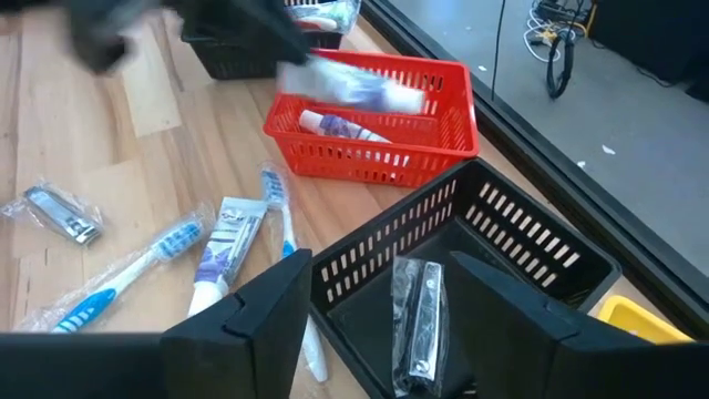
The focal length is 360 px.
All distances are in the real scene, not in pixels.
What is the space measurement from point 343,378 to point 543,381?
0.17 m

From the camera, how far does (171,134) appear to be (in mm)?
326

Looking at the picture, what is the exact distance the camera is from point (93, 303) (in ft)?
0.73

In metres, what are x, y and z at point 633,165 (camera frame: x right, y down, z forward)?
(1.120, -0.140, 1.417)

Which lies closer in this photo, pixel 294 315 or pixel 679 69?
pixel 294 315

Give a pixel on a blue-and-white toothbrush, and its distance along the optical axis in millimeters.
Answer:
(126, 272), 237 millimeters

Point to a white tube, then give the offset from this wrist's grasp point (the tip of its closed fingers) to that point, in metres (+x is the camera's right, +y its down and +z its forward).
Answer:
[222, 249], offset (-0.097, 0.014, 0.132)

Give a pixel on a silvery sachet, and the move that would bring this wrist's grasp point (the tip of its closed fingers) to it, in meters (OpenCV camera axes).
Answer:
(61, 214), offset (-0.223, -0.009, 0.151)

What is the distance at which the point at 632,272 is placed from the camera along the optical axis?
0.814ft

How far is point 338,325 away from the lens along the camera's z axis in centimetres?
22.7

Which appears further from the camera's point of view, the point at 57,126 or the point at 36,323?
the point at 57,126

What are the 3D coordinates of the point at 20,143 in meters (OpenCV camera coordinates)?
(-0.291, -0.050, 0.313)

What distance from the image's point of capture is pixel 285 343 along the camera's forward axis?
0.08 m

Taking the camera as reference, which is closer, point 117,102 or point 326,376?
point 326,376

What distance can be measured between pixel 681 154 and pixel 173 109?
189.2 cm

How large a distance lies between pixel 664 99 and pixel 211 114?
2.12 m

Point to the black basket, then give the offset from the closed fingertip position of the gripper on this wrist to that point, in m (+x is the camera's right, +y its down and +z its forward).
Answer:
(521, 239), offset (0.104, 0.008, 0.132)

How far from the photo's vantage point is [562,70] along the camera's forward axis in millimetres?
1658

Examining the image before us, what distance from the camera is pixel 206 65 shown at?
1.171ft

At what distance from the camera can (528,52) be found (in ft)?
6.19

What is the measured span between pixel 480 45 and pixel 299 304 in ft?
7.03
